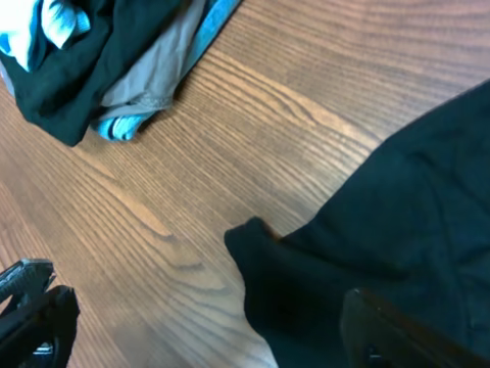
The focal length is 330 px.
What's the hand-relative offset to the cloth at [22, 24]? 14.6 cm to the left, 7.7 cm up and 20.9 cm forward, relative to the hand.
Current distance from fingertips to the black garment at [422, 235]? 17.7 cm in a straight line.
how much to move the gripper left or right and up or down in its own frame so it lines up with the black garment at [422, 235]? In the gripper's own frame, pointing the fingers straight at the black garment at [422, 235] calls for a shift of 13.4 cm to the right and 4.6 cm down.
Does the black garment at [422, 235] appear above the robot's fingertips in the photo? Yes.
